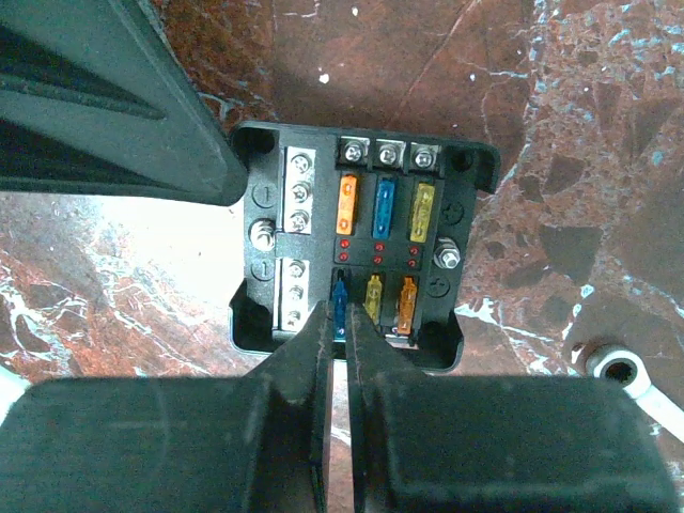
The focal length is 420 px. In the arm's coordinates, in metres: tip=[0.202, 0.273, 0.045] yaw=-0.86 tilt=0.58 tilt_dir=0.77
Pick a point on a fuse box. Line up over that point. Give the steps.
Fuse box: pixel (364, 252)
Spot straight below the gripper: (328, 310)
Offset right in the picture ≈ 0.012 m
Offset up in the picture ≈ 0.019 m
Picture right, in the arm's axes = (cos(yaw), sin(yaw)) = (cos(-0.86), sin(-0.86)) = (0.652, -0.758)
Picture up, in the arm's axes = (-sin(yaw), cos(yaw)) = (0.758, 0.652)
Move = offset right * picture right + offset up * picture up = 0.012 * (0.652, -0.758) + 0.019 * (0.758, 0.652) = (0.022, 0.003) m
New position = tip + move = (0.202, 0.273) + (0.022, 0.003) = (0.224, 0.276) m
Distance to move = sqrt(0.022^2 + 0.003^2) = 0.022 m
Lined up before the move (within 0.02 m)? 0.022 >= 0.02, so no
